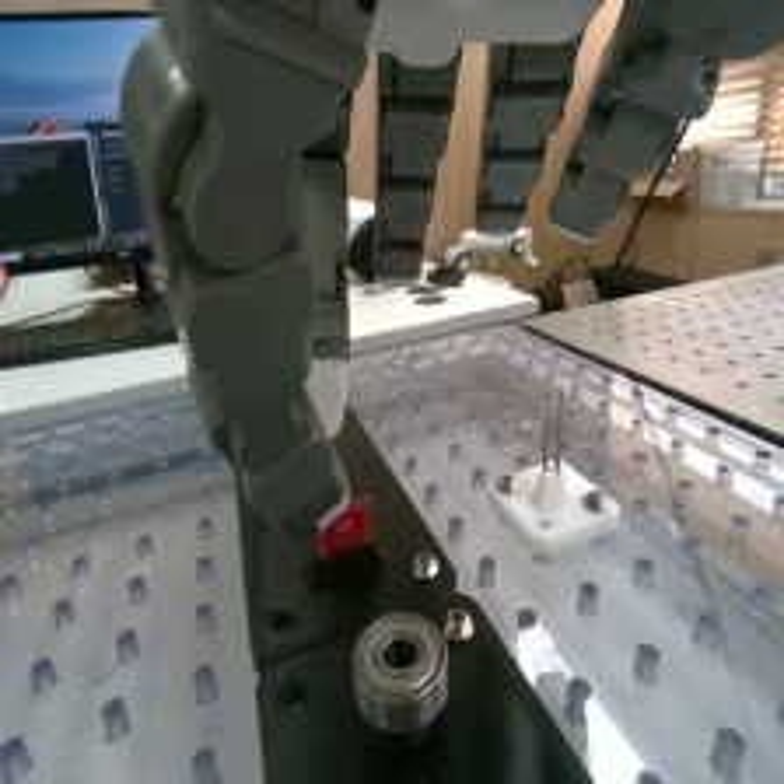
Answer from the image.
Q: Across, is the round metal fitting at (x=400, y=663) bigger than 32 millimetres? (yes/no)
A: no
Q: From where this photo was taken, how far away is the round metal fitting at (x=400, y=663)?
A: 120 millimetres
